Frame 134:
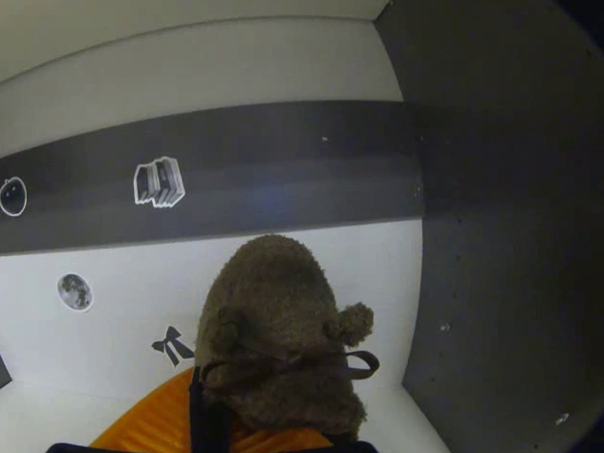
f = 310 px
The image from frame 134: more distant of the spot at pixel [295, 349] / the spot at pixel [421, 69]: The spot at pixel [421, 69].
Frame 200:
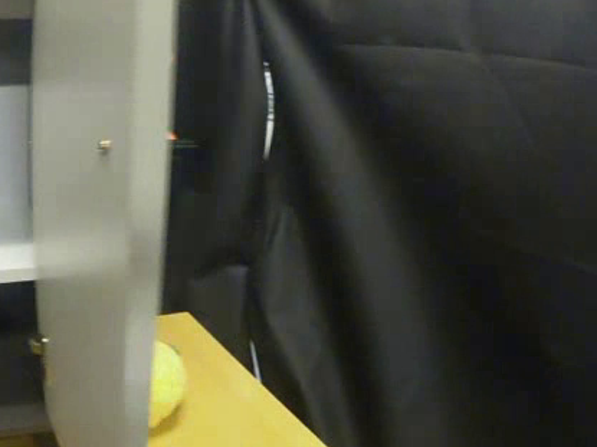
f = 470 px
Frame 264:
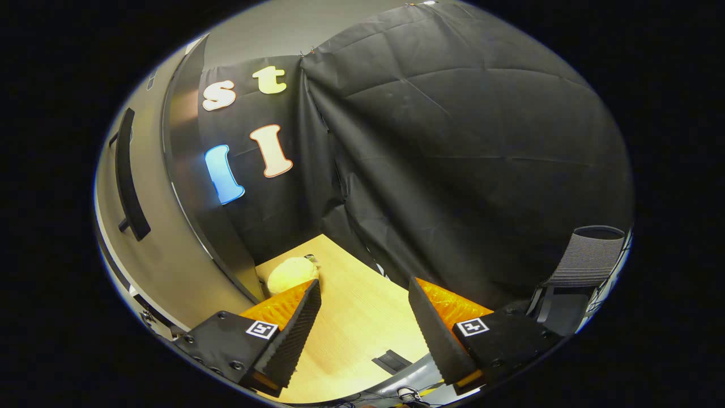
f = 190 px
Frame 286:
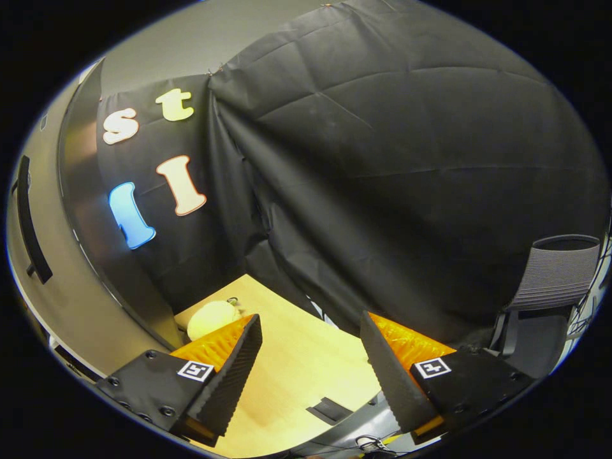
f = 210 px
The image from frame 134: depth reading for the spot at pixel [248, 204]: 24.5 cm.
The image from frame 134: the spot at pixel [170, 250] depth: 23.6 cm.
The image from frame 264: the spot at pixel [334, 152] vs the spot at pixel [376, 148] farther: The spot at pixel [334, 152].
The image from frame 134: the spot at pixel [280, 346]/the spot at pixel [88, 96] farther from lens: The spot at pixel [88, 96].
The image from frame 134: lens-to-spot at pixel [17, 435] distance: 12.8 cm.
